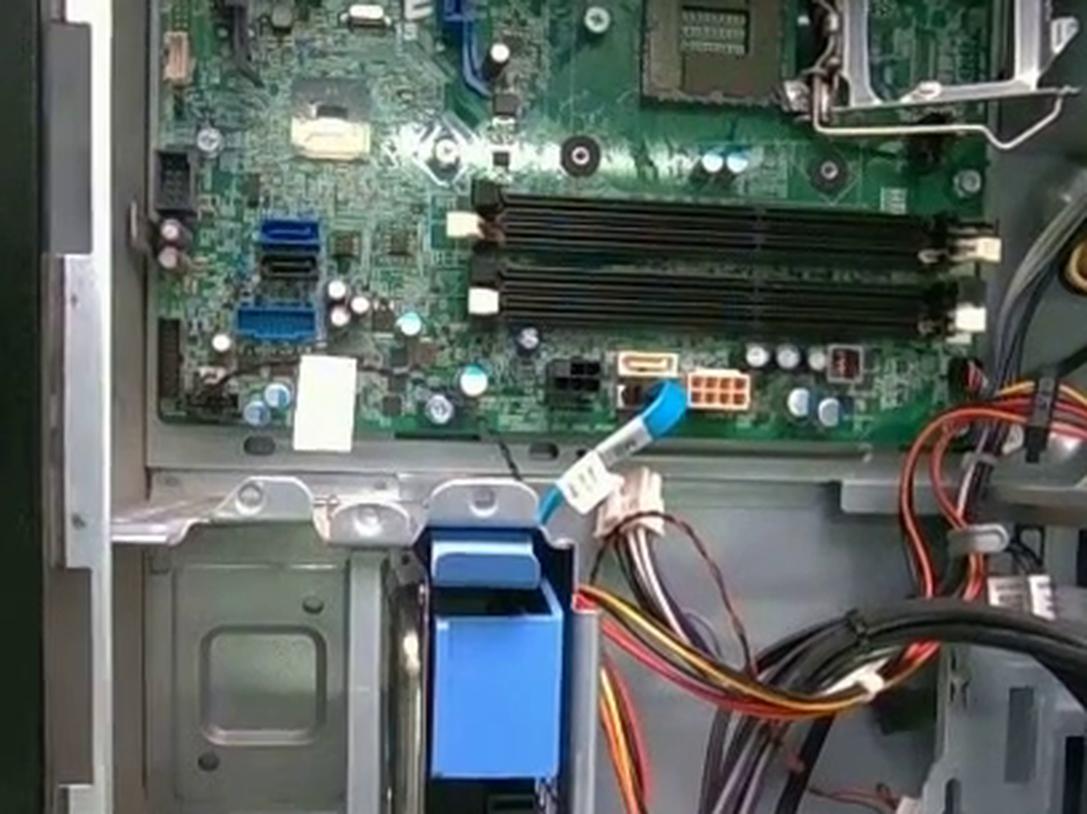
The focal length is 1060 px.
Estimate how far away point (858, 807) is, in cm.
34.4
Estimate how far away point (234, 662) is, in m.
0.32
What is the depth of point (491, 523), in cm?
16.7
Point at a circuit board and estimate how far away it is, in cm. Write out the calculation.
Position in the image: (480, 148)
Opposite edges: (156, 147), (984, 156)
Size in the image = √((984 - 156)² + (156 - 147)²) = 828 px
True size ≈ 24.3 cm
Depth = focal length × true size / size in the image = 1060 × 24.3 / 828 = 31.1 cm
